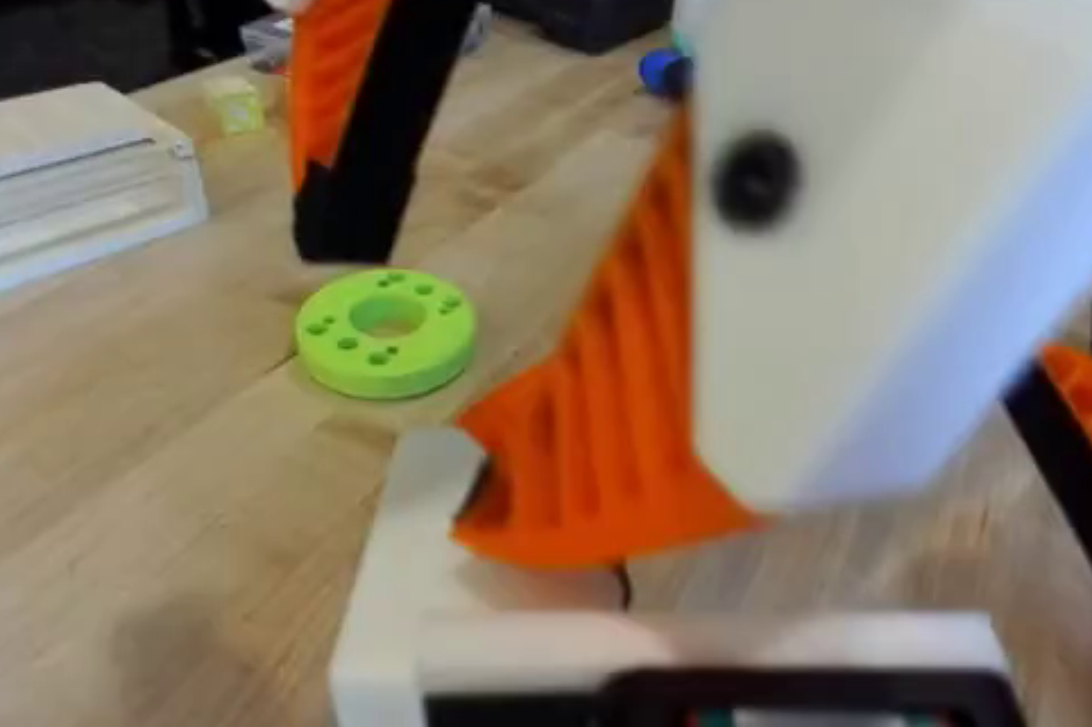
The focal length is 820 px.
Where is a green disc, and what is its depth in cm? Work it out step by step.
Position in the image: (388, 320)
Edge pixels: (295, 334), (472, 334)
Span in the image = 472 - 295 = 177 px
Real span ≈ 8.5 cm
Distance = focal length * real span / span in the image = 820 * 8.5 / 177 = 39.4 cm
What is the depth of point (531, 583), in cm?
13.0
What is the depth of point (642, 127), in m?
0.69
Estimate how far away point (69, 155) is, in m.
0.46
